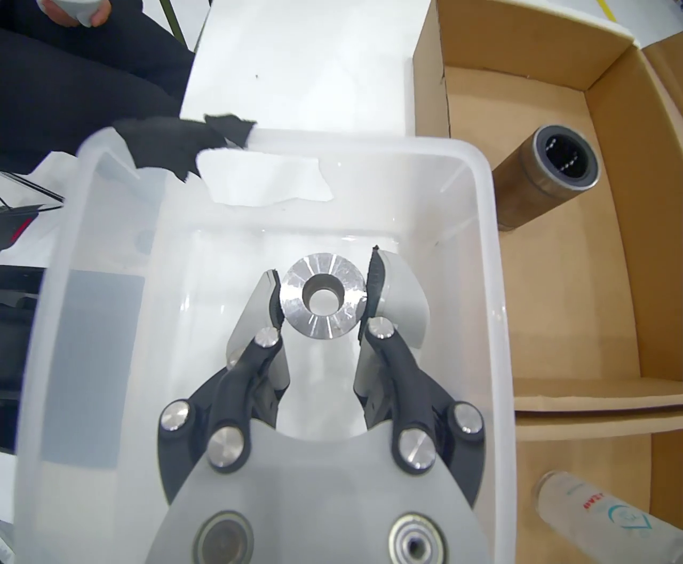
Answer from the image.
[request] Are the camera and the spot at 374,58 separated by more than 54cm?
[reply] Nope
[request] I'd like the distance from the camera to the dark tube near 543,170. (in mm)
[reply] Somewhere near 148mm.
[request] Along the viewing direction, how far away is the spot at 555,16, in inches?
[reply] Around 7.6in.
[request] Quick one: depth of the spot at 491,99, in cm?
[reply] Somewhere near 24.4cm.
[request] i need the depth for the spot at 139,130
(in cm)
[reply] Depth: 11.4cm.
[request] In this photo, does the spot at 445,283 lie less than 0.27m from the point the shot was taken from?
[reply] Yep
